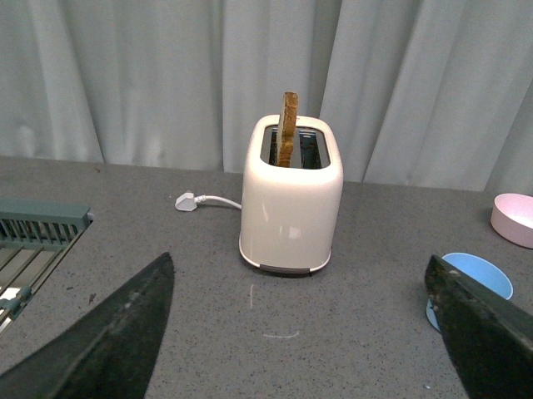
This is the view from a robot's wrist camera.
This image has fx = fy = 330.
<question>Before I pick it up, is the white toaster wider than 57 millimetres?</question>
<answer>Yes.</answer>
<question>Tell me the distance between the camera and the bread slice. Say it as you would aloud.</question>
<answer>Three hundred eighty-four millimetres.</answer>
